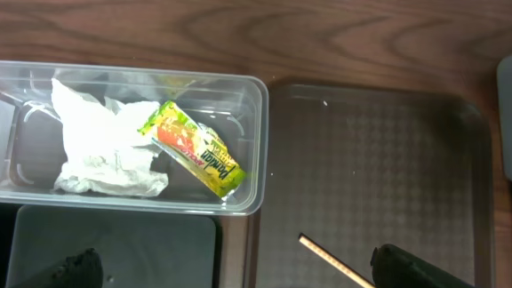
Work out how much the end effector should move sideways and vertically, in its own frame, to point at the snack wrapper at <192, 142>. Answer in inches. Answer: The gripper should go 2.0 in left and 2.5 in down.
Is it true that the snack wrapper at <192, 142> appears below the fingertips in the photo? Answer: No.
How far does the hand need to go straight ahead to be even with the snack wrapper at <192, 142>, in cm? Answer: 25.4 cm along the approach axis.
